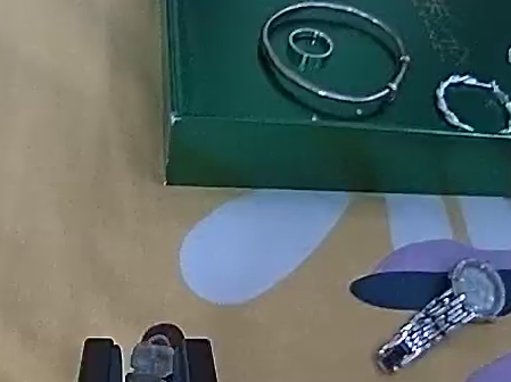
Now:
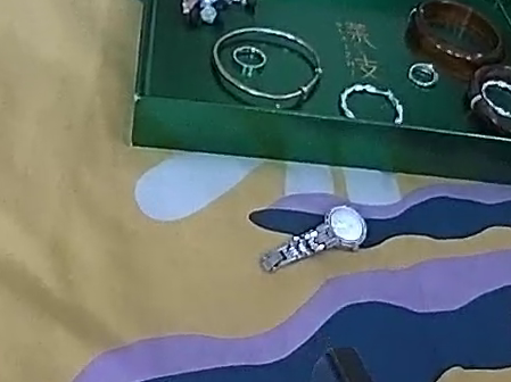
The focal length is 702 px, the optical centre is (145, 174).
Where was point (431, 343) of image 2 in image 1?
out of view
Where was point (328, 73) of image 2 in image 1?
[415, 61]
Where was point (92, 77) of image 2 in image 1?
[99, 83]
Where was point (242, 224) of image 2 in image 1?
[343, 300]
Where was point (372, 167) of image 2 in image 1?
[492, 193]
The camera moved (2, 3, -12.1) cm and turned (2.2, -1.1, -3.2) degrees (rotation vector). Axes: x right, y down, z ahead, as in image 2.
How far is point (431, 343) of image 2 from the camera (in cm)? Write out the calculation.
Match in image 1: out of view, so can't triangulate
Depth ≈ 30.3 cm
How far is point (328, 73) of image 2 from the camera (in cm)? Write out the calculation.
Match in image 1: (415, 61)
Lens distortion: too large to triangulate
Depth ≈ 43.3 cm
